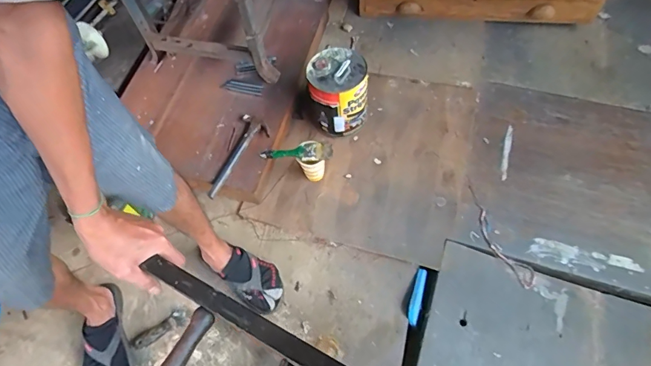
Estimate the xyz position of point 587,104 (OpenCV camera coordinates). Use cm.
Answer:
(81.7, -24.7, 133.0)

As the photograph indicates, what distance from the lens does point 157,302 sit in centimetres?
106.3

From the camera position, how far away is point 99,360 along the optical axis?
0.96 m

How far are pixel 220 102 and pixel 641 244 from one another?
4.045ft

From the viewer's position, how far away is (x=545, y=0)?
4.487 ft

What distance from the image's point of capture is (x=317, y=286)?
3.537 feet

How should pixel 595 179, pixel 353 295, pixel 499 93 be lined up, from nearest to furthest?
1. pixel 353 295
2. pixel 595 179
3. pixel 499 93

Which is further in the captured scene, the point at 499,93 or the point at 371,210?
the point at 499,93

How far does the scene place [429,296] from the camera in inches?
40.97

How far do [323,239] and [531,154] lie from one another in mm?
666

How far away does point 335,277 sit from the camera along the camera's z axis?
3.554ft

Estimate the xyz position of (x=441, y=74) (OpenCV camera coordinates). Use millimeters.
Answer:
(384, -360, 1376)

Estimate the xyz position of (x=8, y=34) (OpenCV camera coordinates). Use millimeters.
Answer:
(-272, -128, 335)

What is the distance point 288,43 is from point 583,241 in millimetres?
1058

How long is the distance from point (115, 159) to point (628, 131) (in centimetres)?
141.6

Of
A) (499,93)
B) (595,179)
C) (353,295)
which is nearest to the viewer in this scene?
(353,295)

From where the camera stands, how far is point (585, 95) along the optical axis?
4.445ft

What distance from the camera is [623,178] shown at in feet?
3.91

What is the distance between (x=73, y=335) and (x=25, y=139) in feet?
2.39

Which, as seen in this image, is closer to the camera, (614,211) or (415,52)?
(614,211)

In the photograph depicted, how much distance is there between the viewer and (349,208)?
1157mm

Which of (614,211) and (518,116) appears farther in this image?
(518,116)

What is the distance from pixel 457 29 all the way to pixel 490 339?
99.2cm
